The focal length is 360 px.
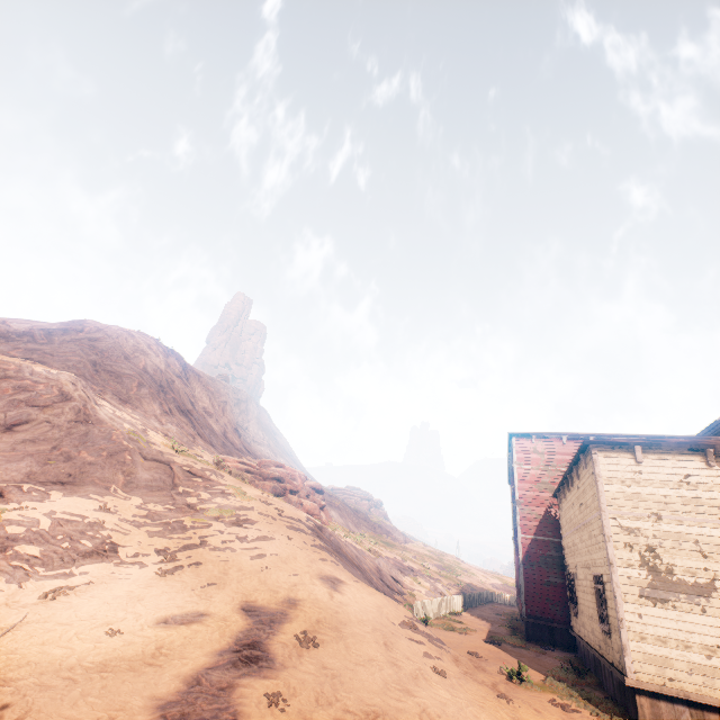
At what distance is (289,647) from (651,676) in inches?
360

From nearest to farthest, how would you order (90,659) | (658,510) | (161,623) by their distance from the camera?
(90,659)
(161,623)
(658,510)

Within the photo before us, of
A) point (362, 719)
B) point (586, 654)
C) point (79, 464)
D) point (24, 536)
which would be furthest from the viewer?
point (79, 464)

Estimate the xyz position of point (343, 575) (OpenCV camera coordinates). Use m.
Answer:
(-0.67, 8.81, 14.73)

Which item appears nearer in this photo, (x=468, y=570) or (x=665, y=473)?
(x=665, y=473)

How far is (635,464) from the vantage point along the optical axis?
11.4 meters

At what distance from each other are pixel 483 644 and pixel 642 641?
9.08m

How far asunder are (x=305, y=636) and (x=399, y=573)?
26.8 meters

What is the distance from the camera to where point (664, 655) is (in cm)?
920

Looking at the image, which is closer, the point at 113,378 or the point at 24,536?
the point at 24,536

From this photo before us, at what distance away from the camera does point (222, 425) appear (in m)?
56.1

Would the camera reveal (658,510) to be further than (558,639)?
No

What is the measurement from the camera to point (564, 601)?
19.0 m

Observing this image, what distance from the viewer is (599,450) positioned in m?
11.9

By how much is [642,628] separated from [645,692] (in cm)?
139

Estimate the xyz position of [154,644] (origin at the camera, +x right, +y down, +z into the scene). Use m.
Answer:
(-4.56, 6.31, 8.00)

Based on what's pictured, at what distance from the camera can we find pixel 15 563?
10.7 metres

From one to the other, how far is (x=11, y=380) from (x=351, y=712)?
24.7 metres

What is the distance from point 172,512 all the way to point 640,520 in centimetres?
1813

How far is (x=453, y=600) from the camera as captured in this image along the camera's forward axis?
25.9m

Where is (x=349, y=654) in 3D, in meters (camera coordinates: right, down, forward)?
(-0.27, 7.30, 8.93)

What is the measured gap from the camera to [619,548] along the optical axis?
10.5 meters

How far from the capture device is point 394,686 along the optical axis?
26.0 ft
